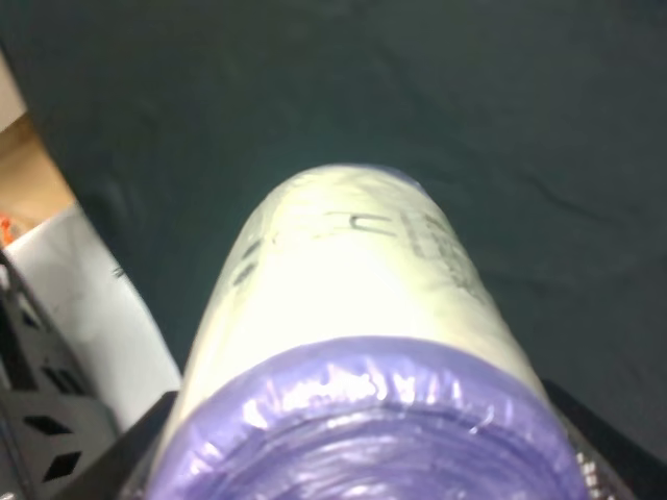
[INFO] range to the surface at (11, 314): 53.2cm.
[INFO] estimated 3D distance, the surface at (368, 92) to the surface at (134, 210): 17.4cm.
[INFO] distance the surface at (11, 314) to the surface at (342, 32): 35.9cm.
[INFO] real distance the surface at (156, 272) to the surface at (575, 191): 26.2cm.
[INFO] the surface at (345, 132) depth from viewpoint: 38.6cm.
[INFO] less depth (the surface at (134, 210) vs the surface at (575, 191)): The surface at (575, 191).
